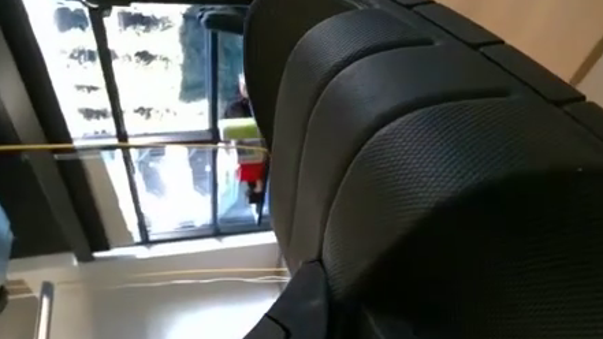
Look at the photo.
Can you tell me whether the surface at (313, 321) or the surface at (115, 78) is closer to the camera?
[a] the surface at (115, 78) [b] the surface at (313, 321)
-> [b]
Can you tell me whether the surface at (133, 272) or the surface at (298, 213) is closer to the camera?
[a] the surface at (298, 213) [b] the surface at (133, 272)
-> [a]
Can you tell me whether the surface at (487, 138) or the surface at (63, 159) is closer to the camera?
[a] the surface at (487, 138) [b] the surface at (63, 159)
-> [a]
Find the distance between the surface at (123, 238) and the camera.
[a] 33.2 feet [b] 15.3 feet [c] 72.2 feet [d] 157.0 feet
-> [b]
